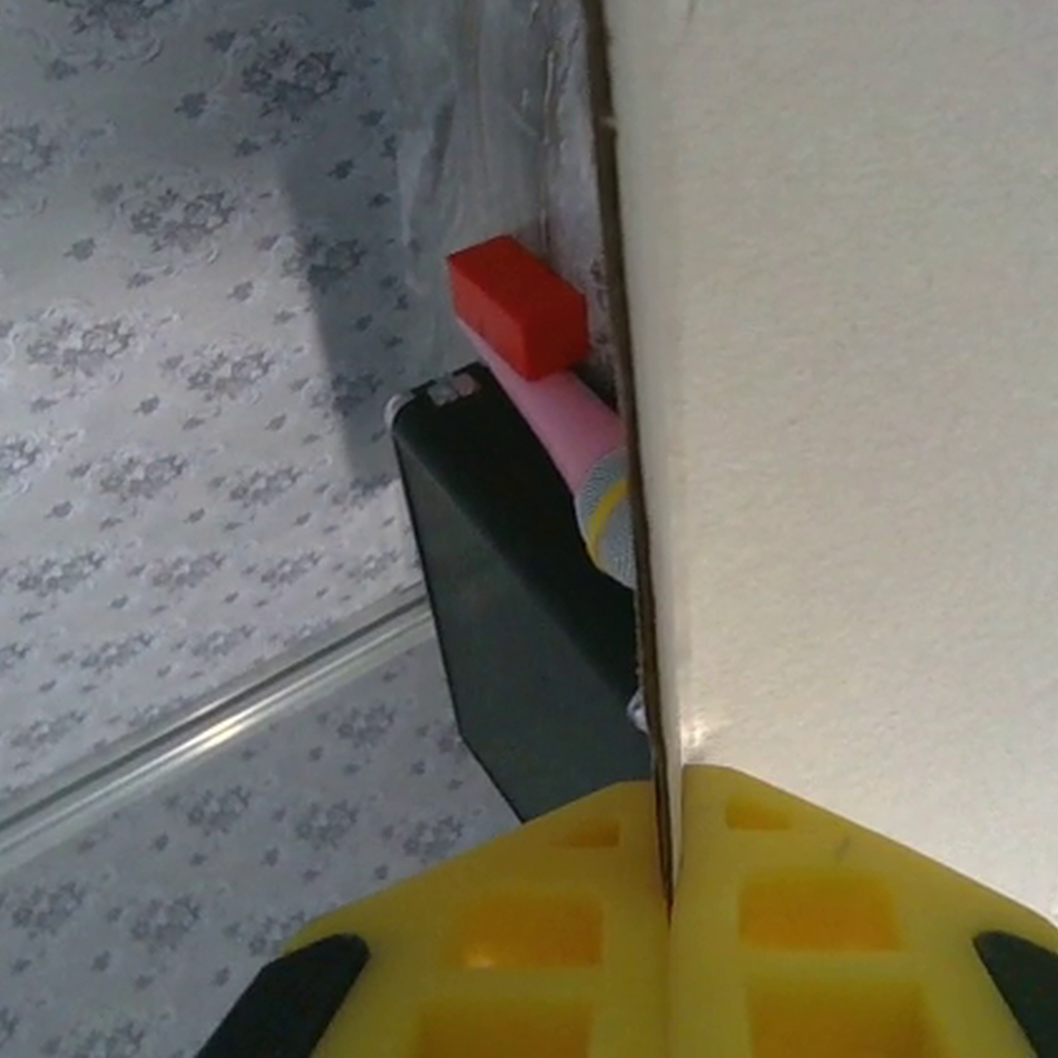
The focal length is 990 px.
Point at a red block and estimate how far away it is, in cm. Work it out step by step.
Position in the image: (518, 305)
Edge pixels: (463, 251), (578, 360)
Size in pixels = √((578 - 463)² + (360 - 251)²) = 158 px
Real size ≈ 6.6 cm
Distance = focal length × real size / size in pixels = 990 × 6.6 / 158 = 41.4 cm
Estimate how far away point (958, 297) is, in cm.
9.2
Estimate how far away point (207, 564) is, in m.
0.687
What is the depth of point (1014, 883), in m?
0.146
